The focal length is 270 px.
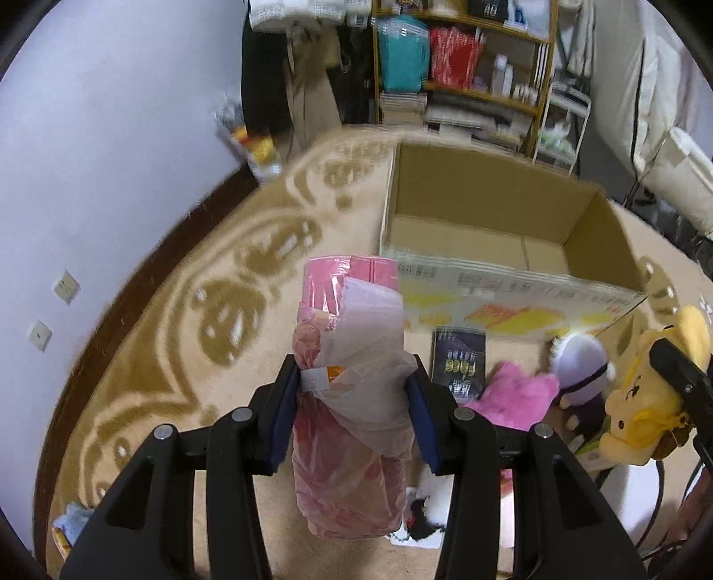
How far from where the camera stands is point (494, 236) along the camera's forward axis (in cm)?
30.7

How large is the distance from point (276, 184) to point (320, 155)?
0.121 meters

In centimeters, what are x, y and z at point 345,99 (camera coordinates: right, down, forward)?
(-3.3, -83.9, 99.4)

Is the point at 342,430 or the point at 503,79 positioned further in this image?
the point at 503,79

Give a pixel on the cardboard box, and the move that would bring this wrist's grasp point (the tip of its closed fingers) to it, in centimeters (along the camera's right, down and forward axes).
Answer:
(504, 250), offset (18.4, -8.5, 16.6)

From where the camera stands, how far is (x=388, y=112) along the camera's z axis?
3.228 ft

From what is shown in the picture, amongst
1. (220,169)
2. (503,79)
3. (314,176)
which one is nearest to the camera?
(314,176)

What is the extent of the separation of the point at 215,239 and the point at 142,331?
17.0cm

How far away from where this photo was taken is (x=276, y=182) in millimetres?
442

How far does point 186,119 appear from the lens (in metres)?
0.785

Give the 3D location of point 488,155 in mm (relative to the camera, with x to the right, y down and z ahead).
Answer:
(140, -140, 234)

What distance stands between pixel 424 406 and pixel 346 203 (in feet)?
1.050

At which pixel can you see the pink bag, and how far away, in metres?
(352,401), 0.097 metres

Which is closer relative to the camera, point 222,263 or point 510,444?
point 510,444

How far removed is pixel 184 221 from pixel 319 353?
1.191m

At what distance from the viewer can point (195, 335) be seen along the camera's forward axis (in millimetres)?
269

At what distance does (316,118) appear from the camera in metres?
1.001

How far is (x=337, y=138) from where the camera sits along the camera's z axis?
543 millimetres

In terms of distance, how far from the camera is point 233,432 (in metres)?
0.066
